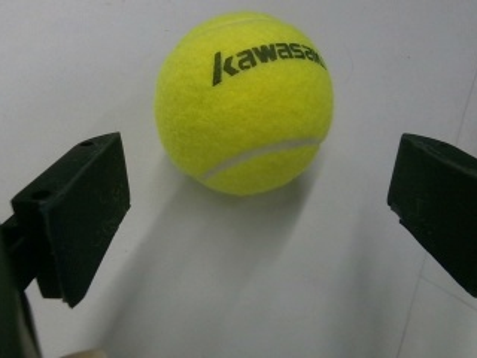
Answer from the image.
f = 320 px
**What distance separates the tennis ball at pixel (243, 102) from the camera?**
9.6 centimeters.

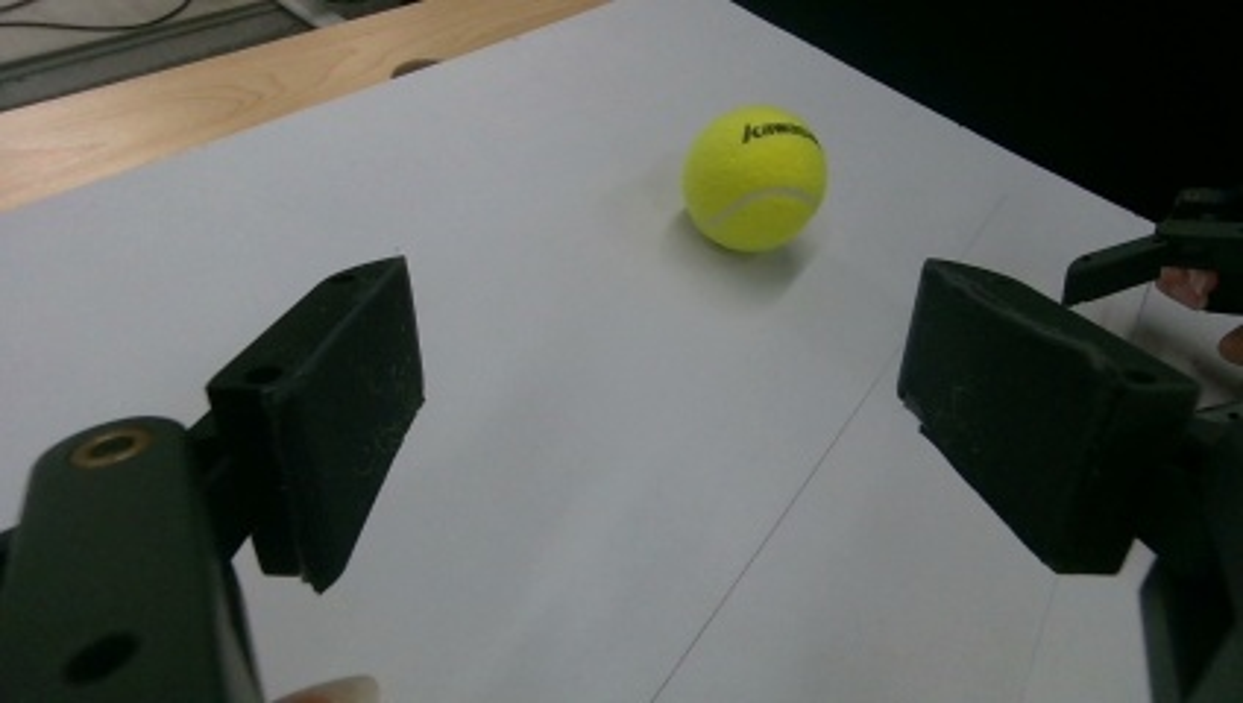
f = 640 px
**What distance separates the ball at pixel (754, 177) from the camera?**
27.2 centimeters.

